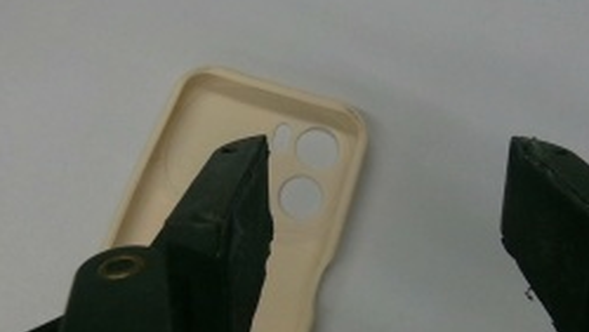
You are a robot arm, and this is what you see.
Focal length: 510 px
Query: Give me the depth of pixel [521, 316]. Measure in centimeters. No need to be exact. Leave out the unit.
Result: 18
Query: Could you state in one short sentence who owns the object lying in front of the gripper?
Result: The photo does not show who owns the object, so I cannot tell.
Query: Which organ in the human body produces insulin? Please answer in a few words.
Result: The pancreas.
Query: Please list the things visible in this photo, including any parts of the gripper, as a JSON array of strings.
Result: ["beige phone case", "dark gripper fingers", "pale surface"]
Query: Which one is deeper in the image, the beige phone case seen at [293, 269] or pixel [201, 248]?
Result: beige phone case seen at [293, 269]
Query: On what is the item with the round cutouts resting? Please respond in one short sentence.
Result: The item with the round cutouts is resting on a plain, pale surface.
